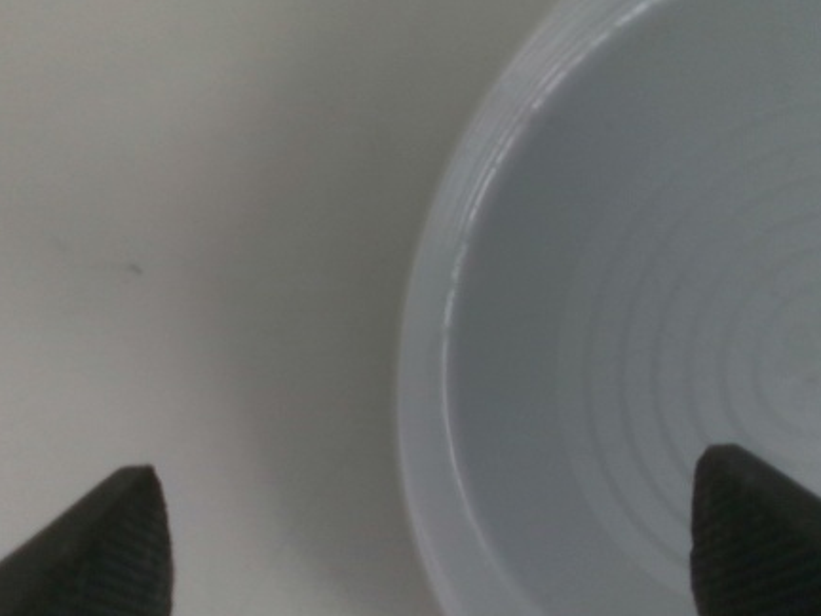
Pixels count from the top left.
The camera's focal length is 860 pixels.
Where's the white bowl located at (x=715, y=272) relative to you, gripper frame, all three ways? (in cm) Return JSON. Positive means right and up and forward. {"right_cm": 5.8, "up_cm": 1.6, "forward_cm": 6.4}
